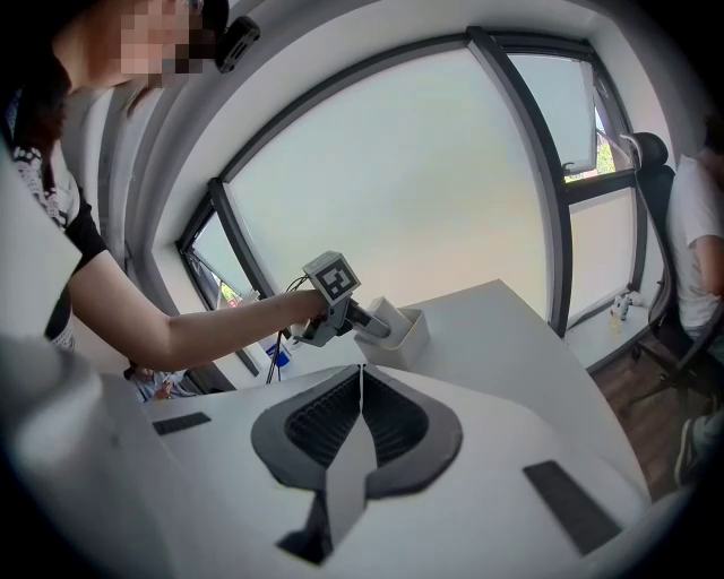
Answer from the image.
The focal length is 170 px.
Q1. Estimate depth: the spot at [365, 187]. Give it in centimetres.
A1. 71.2

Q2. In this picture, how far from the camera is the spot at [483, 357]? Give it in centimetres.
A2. 24.7

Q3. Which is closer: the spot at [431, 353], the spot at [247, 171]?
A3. spot at [431, 353]

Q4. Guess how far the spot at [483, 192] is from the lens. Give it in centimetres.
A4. 59.8

